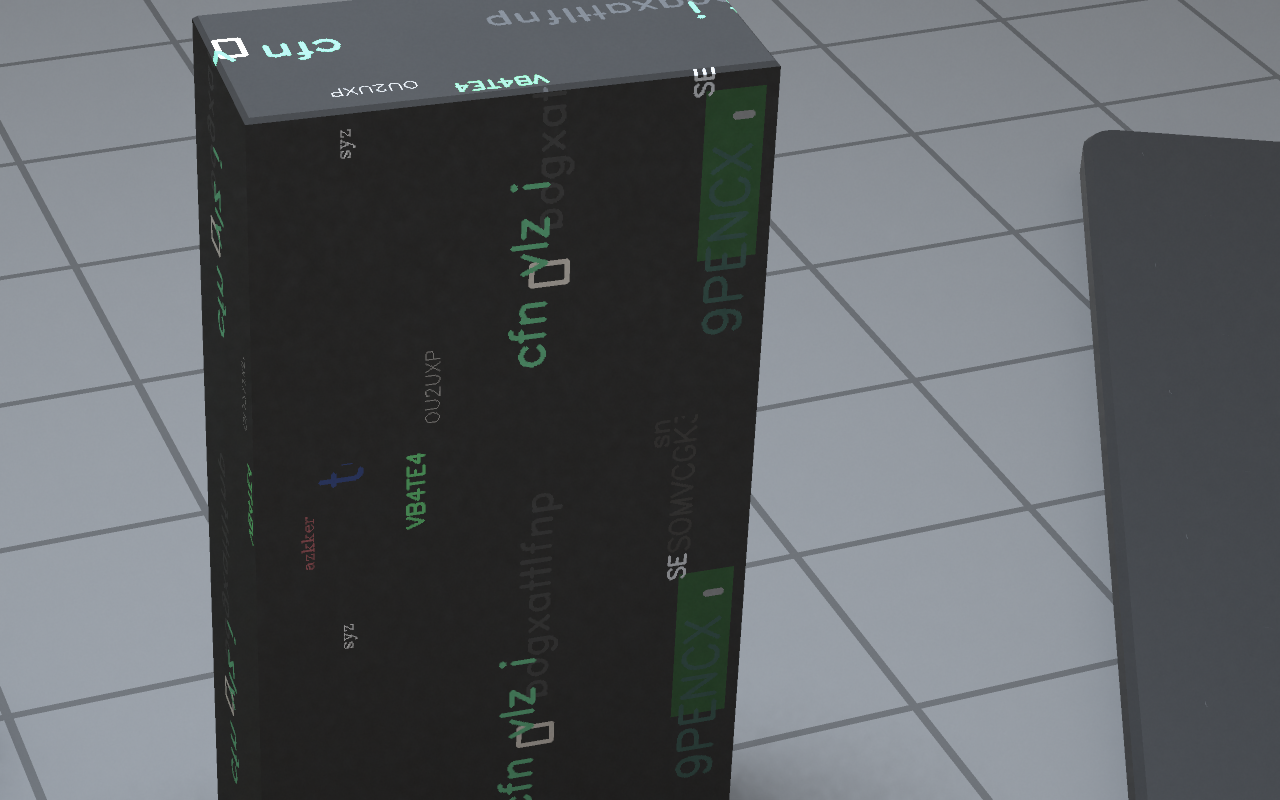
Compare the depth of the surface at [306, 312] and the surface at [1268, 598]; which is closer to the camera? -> The surface at [306, 312] is nearer.
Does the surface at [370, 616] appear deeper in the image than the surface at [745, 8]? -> no
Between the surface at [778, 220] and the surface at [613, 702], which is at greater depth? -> The surface at [778, 220] is deeper.
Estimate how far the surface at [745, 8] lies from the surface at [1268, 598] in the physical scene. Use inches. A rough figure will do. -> It comes to 13 inches.
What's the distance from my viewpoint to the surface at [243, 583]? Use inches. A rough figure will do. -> About 23 inches.
